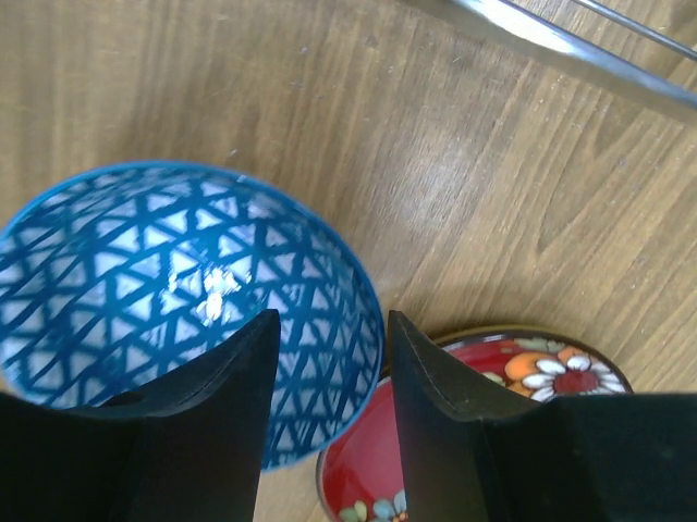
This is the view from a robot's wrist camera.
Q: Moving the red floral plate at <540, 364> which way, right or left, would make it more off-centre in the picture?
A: right
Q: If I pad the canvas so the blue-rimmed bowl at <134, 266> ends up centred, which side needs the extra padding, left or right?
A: left
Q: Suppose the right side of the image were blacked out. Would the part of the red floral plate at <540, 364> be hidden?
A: yes
